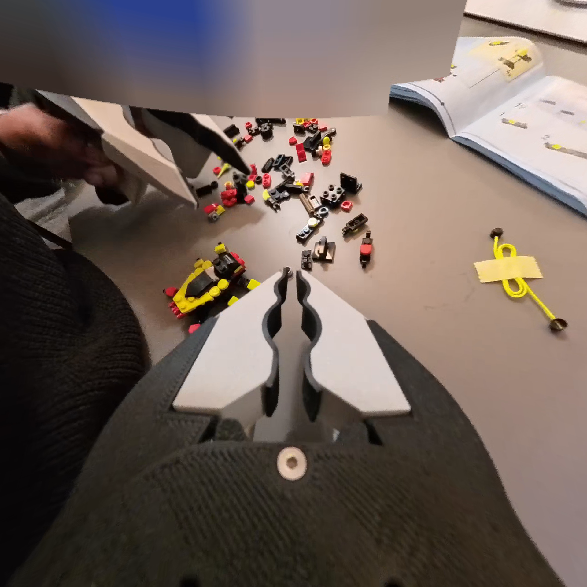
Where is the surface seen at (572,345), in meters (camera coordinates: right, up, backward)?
(0.156, -0.029, -0.138)

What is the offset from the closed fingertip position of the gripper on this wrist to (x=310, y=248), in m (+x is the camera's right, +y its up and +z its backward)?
(0.014, 0.022, -0.050)

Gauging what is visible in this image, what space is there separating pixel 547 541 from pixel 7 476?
24.3 centimetres

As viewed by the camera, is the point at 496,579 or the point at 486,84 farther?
the point at 486,84

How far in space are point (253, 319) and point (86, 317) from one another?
0.587 ft

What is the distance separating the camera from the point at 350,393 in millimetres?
68

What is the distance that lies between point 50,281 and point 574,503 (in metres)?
0.336

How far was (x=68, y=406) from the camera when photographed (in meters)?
0.138

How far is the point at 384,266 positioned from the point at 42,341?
23.5 centimetres

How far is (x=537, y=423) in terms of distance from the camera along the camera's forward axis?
12.8 centimetres

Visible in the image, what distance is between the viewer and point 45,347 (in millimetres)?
157

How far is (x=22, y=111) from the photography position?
187 mm

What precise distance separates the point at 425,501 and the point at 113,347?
7.95 inches

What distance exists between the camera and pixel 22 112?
187 mm

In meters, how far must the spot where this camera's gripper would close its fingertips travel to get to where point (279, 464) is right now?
0.114

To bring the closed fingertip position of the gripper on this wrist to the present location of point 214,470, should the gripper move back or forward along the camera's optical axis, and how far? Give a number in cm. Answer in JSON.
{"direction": "back", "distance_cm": 10.4}

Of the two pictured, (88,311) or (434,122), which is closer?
(88,311)

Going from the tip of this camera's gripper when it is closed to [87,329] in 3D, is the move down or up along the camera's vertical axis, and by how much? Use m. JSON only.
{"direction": "down", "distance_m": 0.042}

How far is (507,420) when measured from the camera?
13.1cm

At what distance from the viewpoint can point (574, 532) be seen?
11.0 centimetres

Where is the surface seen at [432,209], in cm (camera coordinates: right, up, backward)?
(10.9, 6.5, -19.2)

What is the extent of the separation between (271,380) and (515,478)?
0.142 m

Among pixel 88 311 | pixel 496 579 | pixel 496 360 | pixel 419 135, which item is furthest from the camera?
pixel 419 135

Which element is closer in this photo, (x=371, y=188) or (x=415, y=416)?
(x=415, y=416)

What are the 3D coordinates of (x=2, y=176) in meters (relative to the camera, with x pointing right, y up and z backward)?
(-0.261, 0.105, -0.221)

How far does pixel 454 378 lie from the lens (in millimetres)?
144

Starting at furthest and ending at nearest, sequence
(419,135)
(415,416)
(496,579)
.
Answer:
(419,135) > (415,416) > (496,579)
